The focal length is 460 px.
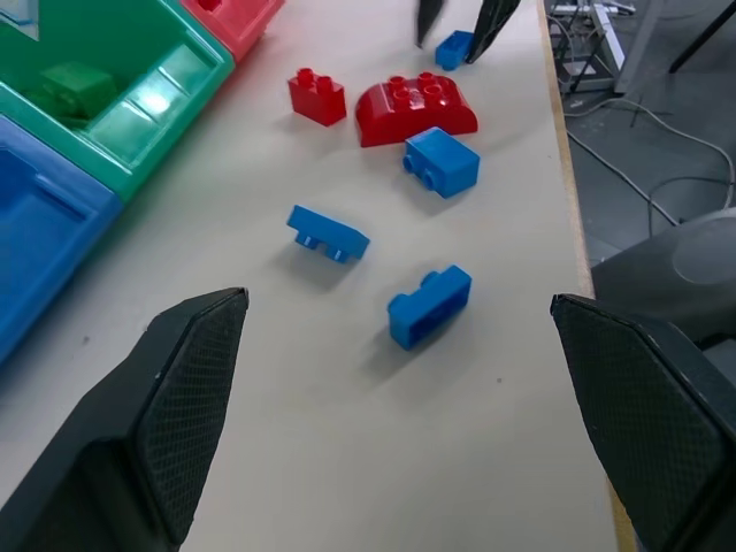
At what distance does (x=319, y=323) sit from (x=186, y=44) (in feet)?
0.589

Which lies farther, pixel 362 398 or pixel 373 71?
pixel 373 71

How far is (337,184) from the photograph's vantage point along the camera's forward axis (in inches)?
8.75

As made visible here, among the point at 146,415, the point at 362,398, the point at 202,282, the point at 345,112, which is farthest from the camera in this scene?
the point at 345,112

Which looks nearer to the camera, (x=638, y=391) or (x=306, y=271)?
(x=638, y=391)

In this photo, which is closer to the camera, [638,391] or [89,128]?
[638,391]

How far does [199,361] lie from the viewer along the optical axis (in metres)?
0.073

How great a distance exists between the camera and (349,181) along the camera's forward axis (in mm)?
224

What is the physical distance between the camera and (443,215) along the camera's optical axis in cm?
20.0

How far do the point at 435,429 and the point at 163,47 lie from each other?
0.249 metres

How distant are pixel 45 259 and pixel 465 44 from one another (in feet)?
0.838

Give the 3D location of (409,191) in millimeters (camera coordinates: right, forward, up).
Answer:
(21, 214, 41)

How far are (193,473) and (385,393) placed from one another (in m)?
0.083

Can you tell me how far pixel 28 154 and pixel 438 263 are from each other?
6.17 inches

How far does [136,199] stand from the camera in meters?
0.226

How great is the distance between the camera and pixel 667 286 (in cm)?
33.8

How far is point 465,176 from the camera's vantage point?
0.677 feet

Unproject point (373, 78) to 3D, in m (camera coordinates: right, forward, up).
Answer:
(0.005, 0.285, 0.126)

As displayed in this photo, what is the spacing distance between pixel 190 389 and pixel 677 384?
0.072m

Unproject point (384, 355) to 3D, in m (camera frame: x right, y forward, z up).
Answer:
(0.007, 0.156, -0.027)

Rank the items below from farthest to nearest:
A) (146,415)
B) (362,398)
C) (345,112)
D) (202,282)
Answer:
1. (345,112)
2. (202,282)
3. (362,398)
4. (146,415)

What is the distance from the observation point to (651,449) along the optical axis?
0.222ft

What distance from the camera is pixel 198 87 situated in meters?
0.238
